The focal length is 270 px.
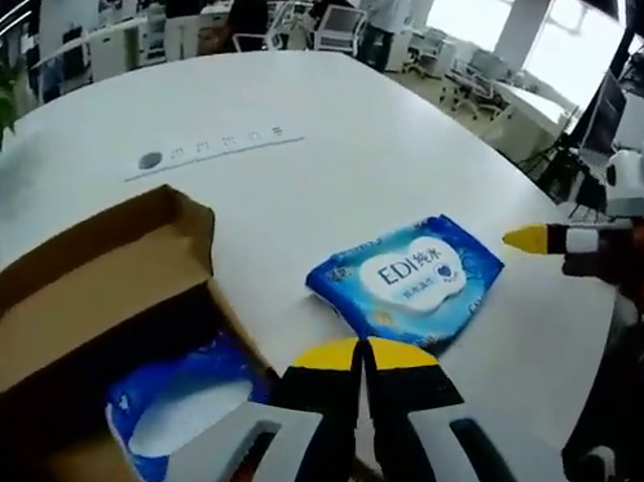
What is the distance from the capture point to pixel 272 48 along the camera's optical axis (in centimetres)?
196.2

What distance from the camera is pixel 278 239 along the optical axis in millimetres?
283

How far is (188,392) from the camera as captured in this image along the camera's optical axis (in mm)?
132

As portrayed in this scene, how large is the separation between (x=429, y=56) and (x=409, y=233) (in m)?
4.409

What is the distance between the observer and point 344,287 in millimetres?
215

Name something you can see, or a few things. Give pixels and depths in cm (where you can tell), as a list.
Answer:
- white round table [330,131]: 44.1 cm
- long white strip [214,146]: 37.1 cm
- cardboard shoe box [84,299]
- blue wet-wipe pack [406,282]: 22.1 cm

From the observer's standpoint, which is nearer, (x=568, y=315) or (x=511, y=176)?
(x=568, y=315)

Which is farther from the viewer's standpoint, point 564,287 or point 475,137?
point 475,137

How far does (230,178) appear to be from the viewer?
1.089 feet

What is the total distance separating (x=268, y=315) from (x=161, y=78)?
2.283 feet

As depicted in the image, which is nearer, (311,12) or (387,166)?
(387,166)

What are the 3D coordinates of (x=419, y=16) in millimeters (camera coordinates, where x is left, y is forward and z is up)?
(-1729, 3761, 4413)

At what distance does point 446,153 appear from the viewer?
464 mm

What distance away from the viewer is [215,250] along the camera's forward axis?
0.264 metres

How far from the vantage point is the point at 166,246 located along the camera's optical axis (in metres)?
0.203

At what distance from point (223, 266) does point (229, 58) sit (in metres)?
0.741

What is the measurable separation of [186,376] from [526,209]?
54.1 cm

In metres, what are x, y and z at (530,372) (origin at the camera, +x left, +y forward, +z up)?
(-0.216, 0.206, -0.152)
